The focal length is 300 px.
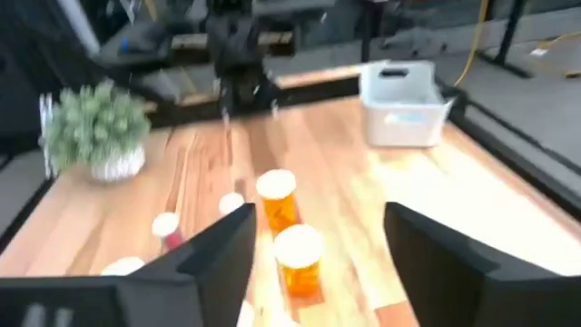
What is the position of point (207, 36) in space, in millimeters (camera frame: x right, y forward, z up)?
(-130, 421, 182)

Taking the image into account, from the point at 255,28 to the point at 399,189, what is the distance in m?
0.31

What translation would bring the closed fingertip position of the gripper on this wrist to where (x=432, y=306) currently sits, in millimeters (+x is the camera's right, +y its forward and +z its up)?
(24, -33, -18)

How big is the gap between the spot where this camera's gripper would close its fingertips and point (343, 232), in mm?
277

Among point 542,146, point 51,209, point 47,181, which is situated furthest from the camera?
point 542,146

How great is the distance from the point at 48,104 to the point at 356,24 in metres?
3.21

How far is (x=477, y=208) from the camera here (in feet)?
1.27

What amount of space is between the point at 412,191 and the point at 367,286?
167 mm

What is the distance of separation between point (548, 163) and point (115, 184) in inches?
87.12

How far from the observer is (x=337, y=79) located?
729 mm

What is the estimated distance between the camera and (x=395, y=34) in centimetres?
338.5

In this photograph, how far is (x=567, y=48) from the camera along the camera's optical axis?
10.205ft

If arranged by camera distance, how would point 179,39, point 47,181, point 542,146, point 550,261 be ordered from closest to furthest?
point 550,261 < point 179,39 < point 47,181 < point 542,146

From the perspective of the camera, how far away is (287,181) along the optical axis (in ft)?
1.19

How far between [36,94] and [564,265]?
2.741 feet

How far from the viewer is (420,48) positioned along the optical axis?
3311mm

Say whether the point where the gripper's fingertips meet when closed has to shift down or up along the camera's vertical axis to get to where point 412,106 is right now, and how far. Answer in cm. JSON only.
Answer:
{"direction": "up", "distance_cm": 10.6}

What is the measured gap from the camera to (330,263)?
0.34 meters

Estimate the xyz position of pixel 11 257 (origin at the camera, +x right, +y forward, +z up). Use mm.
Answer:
(-374, 382, -122)

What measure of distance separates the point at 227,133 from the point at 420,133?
0.36 metres

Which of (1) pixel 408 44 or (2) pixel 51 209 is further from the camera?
(1) pixel 408 44

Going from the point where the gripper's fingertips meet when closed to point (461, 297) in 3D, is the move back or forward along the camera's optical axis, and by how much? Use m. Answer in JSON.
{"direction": "back", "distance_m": 0.045}

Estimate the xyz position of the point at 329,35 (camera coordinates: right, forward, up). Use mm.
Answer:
(352, 3241, 1411)

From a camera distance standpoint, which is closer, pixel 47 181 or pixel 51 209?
pixel 51 209

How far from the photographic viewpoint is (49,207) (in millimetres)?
456

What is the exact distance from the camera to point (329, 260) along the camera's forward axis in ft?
1.13

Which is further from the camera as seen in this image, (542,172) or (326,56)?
(326,56)
